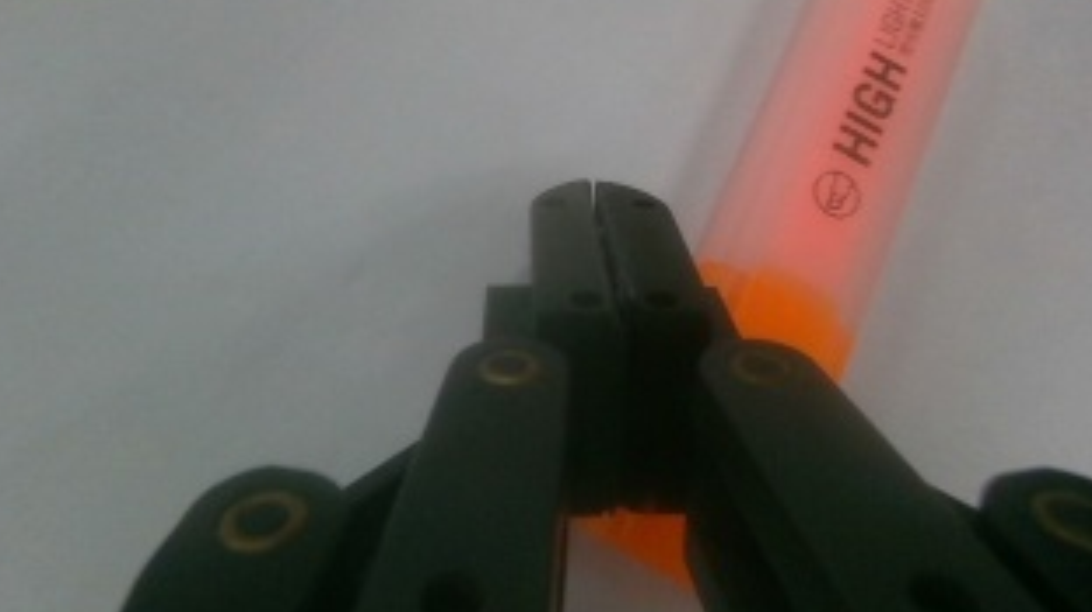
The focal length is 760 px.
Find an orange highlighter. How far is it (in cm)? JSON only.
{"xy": [792, 250], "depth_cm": 11.0}
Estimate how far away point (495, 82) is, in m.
0.123
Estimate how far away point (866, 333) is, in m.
0.120
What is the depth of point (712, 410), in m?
0.069
